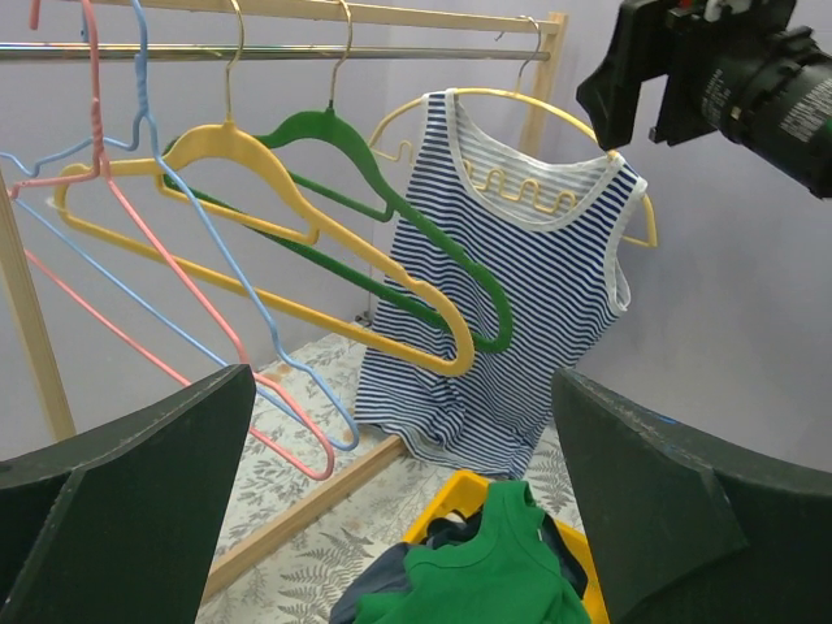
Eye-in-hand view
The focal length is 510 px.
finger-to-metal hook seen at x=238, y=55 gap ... 29.0 centimeters
